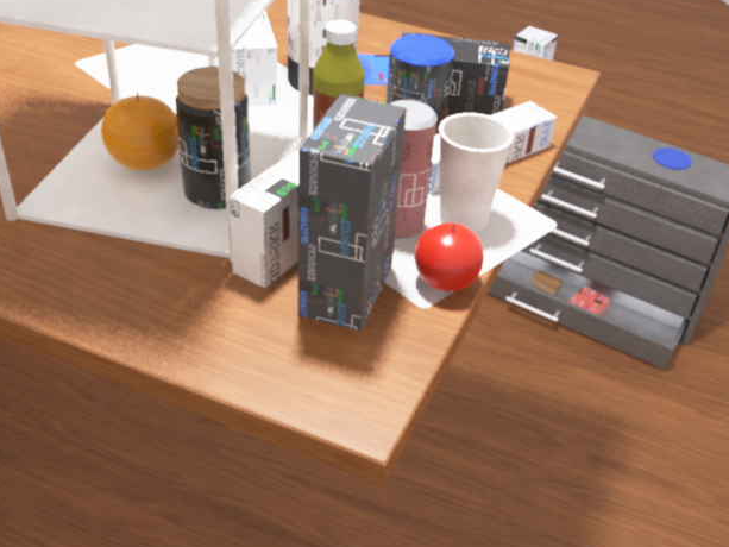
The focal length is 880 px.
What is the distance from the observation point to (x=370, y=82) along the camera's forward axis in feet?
3.787

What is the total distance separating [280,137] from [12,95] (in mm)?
334

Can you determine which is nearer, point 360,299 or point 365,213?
point 365,213

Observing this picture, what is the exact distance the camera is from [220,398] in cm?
71.7

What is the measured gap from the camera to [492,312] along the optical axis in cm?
220.9

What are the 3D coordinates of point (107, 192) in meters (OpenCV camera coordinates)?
(-0.266, -0.084, 0.922)

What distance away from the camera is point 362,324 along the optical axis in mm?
783

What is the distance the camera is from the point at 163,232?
874 mm

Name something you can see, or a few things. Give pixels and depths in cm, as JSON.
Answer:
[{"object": "cup", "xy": [471, 168], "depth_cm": 85.0}, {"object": "jar", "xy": [207, 136], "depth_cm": 84.6}, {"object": "can", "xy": [421, 73], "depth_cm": 97.4}, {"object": "box", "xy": [349, 209], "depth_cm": 70.7}]

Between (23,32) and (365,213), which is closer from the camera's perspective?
(365,213)

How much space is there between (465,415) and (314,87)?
1.163 m

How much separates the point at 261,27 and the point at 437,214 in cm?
34.8

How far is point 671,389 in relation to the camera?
2029mm

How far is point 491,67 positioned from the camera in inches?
41.24

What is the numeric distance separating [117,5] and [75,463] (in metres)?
1.240

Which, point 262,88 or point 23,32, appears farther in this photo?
point 23,32

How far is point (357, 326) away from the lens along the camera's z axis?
78.2 centimetres

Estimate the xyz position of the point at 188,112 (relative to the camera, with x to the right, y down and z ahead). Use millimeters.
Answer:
(-166, -152, 836)
